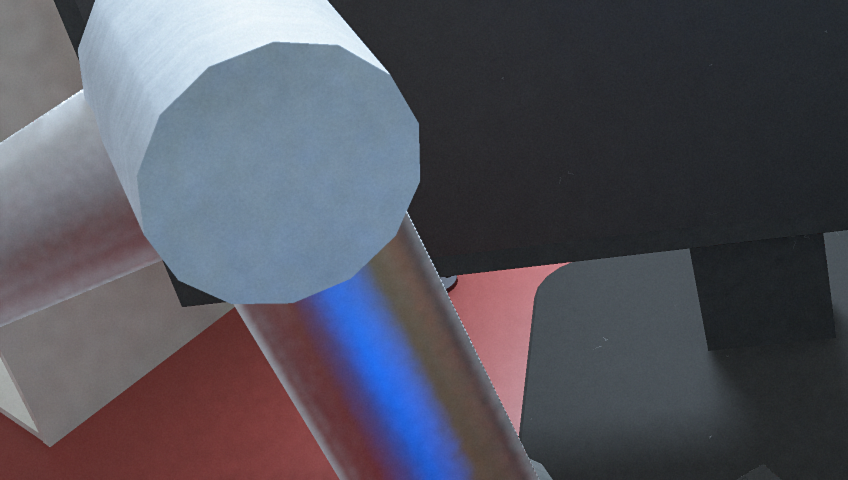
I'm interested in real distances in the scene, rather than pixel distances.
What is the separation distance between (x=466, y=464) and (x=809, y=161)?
0.268 metres

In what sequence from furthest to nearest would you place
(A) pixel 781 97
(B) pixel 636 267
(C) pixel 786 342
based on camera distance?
(B) pixel 636 267 → (C) pixel 786 342 → (A) pixel 781 97

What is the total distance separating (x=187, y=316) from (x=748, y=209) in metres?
0.308

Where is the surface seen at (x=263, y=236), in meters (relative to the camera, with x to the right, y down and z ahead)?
(-0.036, -0.001, 0.361)

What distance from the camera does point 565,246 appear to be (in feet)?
2.233

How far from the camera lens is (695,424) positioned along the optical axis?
0.683 m

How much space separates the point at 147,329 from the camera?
0.813 metres

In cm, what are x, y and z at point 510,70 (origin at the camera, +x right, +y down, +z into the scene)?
(3.4, -6.6, 63.2)

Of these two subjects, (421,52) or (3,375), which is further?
(3,375)

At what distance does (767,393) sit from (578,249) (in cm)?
10.1

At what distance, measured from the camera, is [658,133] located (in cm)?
64.1

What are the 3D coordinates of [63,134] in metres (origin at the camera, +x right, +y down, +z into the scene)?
(-0.090, -0.026, 0.407)

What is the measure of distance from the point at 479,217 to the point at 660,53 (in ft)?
0.352

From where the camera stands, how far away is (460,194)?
671 mm

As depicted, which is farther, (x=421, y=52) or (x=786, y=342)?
(x=786, y=342)

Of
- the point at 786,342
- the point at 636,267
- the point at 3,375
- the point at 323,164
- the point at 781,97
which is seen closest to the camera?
the point at 323,164

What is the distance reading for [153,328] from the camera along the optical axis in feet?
2.675

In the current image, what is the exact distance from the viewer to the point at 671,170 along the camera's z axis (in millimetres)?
651

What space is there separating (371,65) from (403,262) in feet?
0.213

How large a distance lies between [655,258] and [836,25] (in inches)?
7.95

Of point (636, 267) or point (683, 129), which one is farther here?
point (636, 267)

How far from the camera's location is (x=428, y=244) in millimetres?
688

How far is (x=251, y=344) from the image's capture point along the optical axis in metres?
0.819
